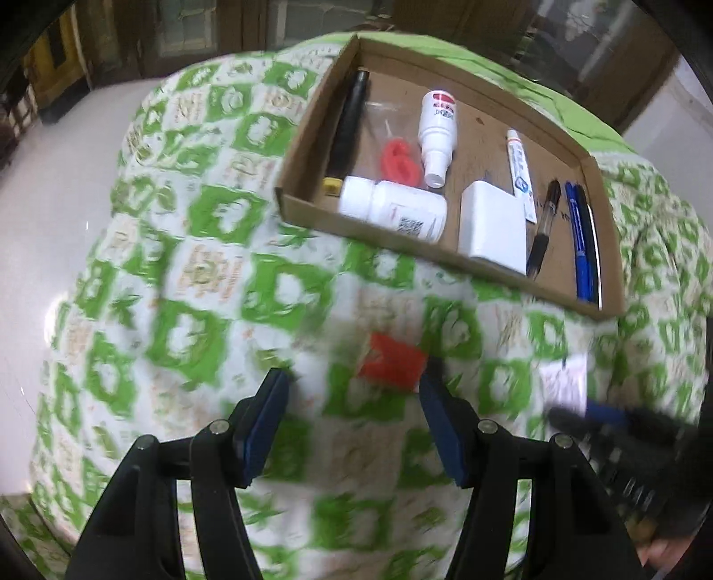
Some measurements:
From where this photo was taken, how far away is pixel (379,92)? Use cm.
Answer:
19 cm
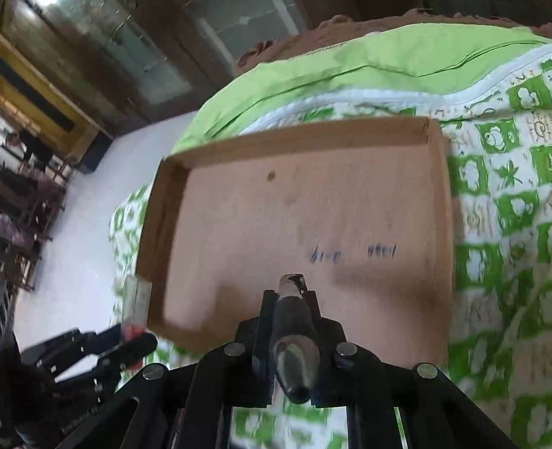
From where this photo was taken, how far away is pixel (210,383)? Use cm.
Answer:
6 cm
